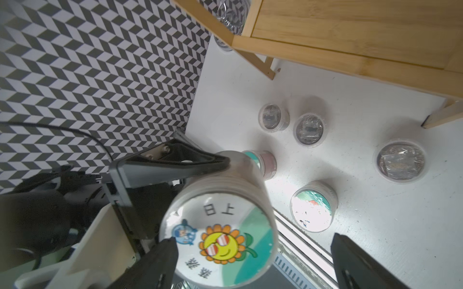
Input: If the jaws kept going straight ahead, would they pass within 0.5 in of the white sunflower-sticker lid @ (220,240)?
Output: No
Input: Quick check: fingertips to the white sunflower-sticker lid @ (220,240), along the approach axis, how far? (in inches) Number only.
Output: 0.6
